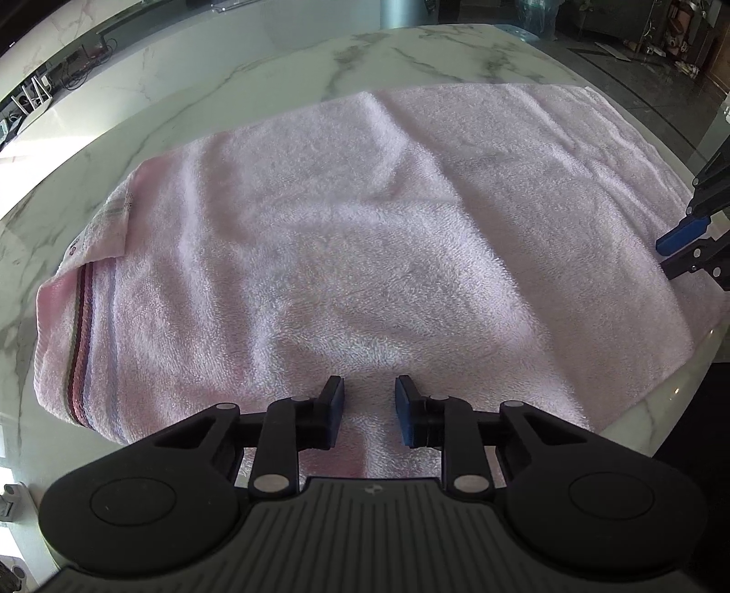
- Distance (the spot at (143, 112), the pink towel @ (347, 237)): 34cm
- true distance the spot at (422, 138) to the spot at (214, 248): 17cm
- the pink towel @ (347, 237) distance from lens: 20cm
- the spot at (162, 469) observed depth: 6cm
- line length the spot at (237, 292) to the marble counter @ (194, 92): 30cm
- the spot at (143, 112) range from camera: 30cm
